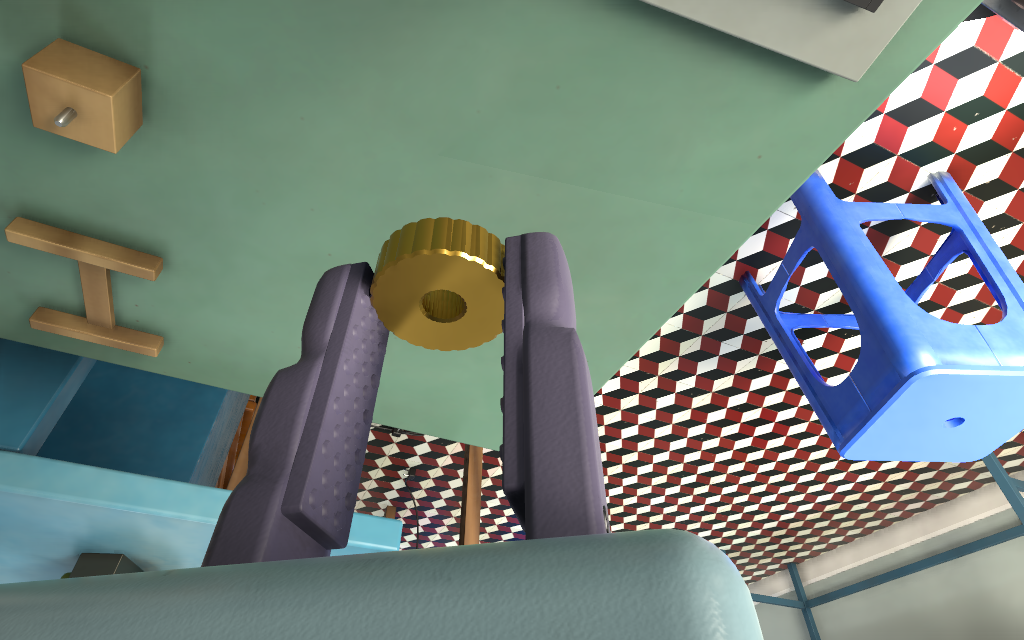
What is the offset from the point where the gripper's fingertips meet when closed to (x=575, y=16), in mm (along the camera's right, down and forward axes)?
(22, -91, 70)

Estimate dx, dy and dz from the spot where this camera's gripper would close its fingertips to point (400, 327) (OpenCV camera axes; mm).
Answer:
(-24, 13, 1)

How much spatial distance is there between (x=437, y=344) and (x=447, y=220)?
0.03m

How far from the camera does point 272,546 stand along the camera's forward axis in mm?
78

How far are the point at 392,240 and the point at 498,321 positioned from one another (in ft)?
0.09

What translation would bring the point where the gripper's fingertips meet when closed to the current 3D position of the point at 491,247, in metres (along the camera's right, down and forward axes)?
(-0.004, -0.003, -0.007)

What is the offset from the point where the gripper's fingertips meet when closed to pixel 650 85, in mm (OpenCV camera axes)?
(52, -75, 87)

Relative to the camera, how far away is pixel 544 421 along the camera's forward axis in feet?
0.26

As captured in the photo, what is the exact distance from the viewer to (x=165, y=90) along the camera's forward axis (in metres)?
0.21

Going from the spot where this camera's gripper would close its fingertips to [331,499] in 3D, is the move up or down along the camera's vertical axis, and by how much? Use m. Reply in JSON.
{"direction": "down", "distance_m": 0.040}

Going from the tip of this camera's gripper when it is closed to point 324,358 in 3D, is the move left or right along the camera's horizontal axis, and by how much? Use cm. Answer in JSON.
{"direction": "left", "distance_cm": 3.3}

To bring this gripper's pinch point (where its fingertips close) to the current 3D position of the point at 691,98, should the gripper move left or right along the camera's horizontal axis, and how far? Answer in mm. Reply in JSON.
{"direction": "right", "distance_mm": 68}

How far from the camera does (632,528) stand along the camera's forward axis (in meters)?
2.47

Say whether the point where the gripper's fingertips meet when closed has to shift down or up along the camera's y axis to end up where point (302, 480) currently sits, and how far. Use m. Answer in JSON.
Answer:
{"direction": "down", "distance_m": 0.036}

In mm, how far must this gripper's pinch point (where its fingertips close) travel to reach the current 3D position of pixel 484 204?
133

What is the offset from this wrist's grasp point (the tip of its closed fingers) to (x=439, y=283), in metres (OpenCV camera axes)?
(-0.014, 0.004, -0.008)

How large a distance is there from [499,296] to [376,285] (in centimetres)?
2.5

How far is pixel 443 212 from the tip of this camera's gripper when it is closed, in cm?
13.8

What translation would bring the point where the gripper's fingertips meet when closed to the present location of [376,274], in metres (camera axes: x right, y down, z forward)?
(-0.026, 0.003, -0.009)

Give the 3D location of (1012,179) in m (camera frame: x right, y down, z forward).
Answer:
(1.030, -0.289, 1.140)
